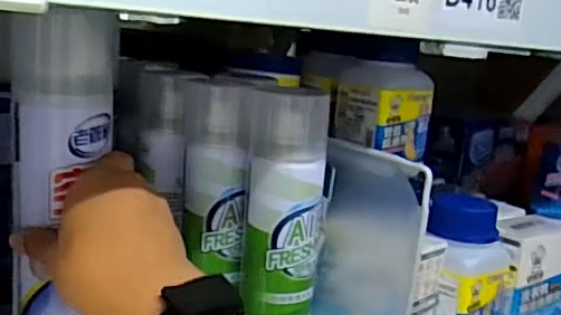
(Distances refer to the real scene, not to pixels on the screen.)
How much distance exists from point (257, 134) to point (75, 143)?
0.117 m

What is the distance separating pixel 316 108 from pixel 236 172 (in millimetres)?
74

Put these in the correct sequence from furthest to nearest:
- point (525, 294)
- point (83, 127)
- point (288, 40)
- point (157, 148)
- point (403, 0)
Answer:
point (288, 40) > point (525, 294) > point (157, 148) > point (83, 127) > point (403, 0)

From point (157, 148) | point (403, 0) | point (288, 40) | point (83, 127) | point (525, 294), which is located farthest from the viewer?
point (288, 40)

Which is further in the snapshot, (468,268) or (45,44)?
(468,268)

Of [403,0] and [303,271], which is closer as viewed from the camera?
[403,0]

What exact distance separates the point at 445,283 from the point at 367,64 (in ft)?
0.645

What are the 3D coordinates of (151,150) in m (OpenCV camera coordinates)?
(-0.097, -0.005, 0.474)

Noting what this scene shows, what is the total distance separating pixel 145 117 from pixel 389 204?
0.636 feet

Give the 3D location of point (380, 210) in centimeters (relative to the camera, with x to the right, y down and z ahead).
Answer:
(6.9, 3.7, 44.3)

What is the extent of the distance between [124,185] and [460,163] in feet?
1.457

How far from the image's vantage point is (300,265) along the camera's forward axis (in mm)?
427

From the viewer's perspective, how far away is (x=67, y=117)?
399mm

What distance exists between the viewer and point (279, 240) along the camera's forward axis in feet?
1.371

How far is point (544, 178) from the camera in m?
0.605

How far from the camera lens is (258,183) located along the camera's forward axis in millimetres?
420

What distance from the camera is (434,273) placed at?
493 millimetres

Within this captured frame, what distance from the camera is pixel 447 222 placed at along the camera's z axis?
508 mm

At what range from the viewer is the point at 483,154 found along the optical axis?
71.2cm

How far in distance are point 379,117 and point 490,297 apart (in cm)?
16.9

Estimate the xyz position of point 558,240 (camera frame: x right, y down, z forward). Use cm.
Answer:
(23.1, 7.0, 54.1)

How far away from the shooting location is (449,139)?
2.289ft

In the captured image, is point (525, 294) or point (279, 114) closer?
point (279, 114)
